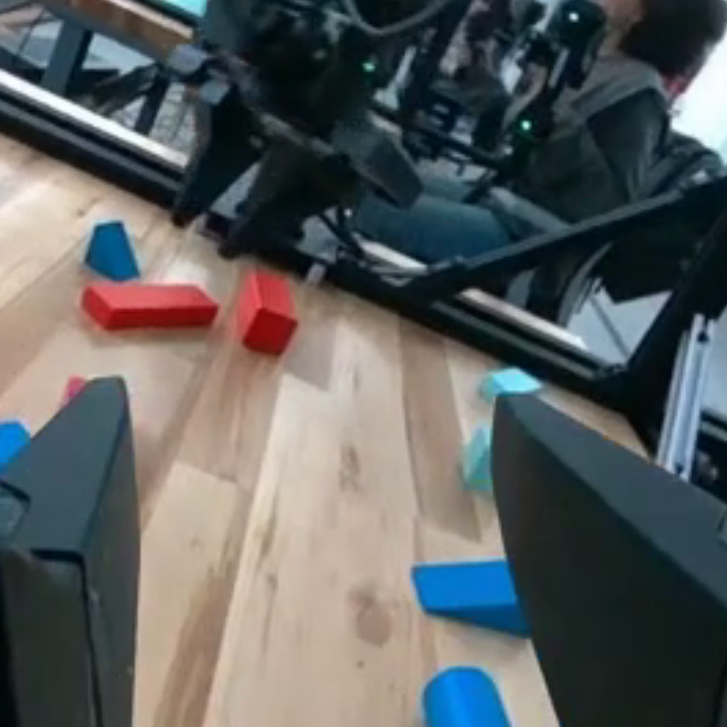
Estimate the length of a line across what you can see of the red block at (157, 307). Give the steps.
Physical size ≈ 8.8 cm
Edge pixels: (83, 307), (216, 307)
Apparent size = 216 − 83 = 133 px
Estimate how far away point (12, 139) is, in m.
0.758
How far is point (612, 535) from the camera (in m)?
0.070
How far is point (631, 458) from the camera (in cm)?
8.0
